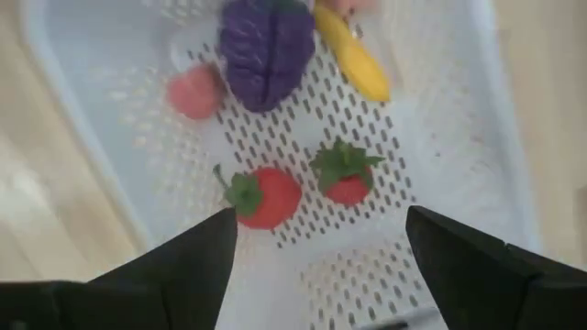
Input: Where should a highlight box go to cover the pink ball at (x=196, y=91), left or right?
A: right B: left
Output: B
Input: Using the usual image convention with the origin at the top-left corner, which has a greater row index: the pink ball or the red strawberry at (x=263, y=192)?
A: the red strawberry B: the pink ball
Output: A
